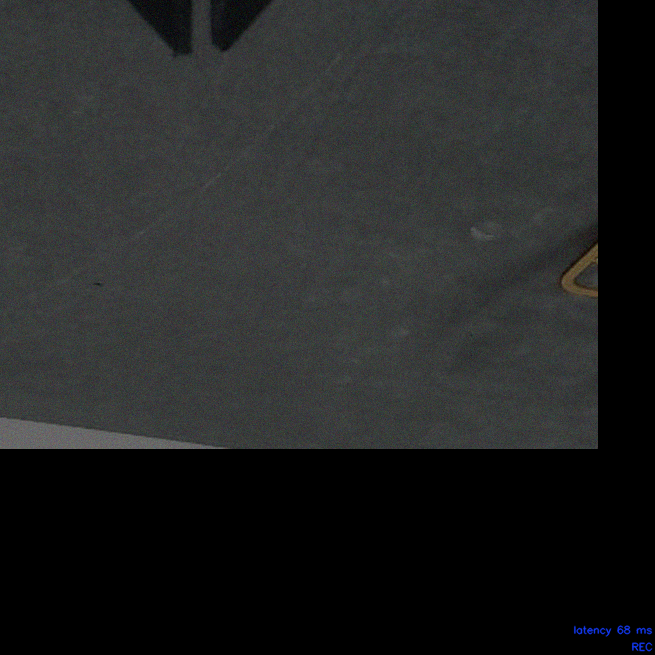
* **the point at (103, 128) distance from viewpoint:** 31.6 cm
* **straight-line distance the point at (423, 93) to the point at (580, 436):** 38.3 cm
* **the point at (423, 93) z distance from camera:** 29.2 cm
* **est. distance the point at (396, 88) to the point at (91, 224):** 17.8 cm
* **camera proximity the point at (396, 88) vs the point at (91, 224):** The point at (396, 88)
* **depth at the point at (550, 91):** 29.0 cm
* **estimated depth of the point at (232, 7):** 10.3 cm
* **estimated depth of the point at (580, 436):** 57.7 cm
